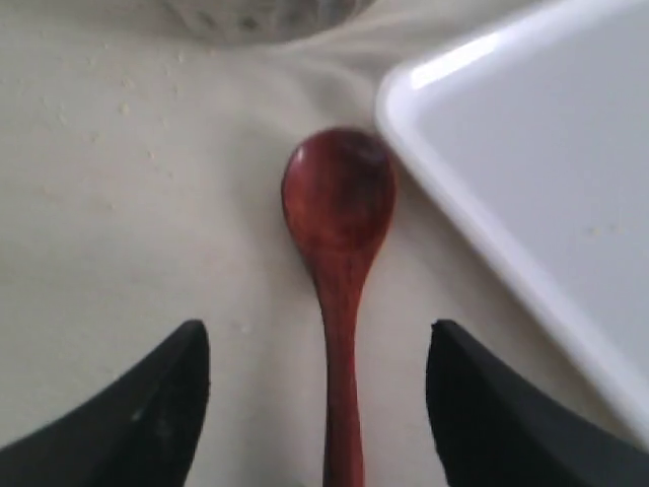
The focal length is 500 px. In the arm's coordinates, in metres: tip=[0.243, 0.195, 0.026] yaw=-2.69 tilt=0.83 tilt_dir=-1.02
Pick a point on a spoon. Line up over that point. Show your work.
Spoon: at (339, 185)
Going straight down, the gripper lands at: (329, 379)
Gap right in the image ≈ 0.003 m
Gap up in the image ≈ 0.066 m
Image right, in the arm's axes = (cos(yaw), sin(yaw)) = (cos(-2.69), sin(-2.69)) = (-0.900, -0.436)
Image up, in the arm's axes = (-sin(yaw), cos(yaw)) = (0.436, -0.900)
Move = gap right × image right + gap up × image up = 0.003 × (-0.900, -0.436) + 0.066 × (0.436, -0.900) = (0.026, -0.061) m
Target = tip + move = (0.243, 0.195) + (0.026, -0.061) = (0.269, 0.134) m
Length of the move = √(0.026² + (-0.061)²) = 0.066 m
Lined up already (within 0.02 m)? 0.066 ≥ 0.02, so no
